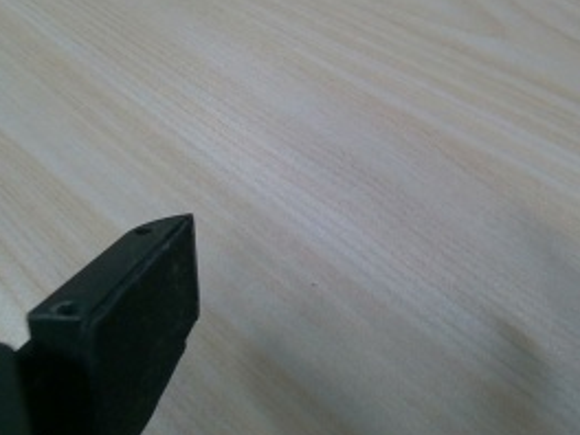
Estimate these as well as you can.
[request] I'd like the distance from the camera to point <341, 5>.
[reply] Point <341, 5> lies at roughly 16.9 cm from the camera.
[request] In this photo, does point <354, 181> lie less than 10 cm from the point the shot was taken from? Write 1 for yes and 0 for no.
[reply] 0
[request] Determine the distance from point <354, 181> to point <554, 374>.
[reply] The Euclidean distance from point <354, 181> to point <554, 374> measures 7.0 cm.
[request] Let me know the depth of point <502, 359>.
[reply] Point <502, 359> lies at roughly 10.9 cm from the camera.
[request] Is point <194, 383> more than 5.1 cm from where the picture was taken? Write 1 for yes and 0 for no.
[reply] 1
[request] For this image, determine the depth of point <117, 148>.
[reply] From the lens, point <117, 148> is about 14.8 cm away.
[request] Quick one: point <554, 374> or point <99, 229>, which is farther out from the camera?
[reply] For point <99, 229> versus point <554, 374>, the deeper object is point <99, 229>.
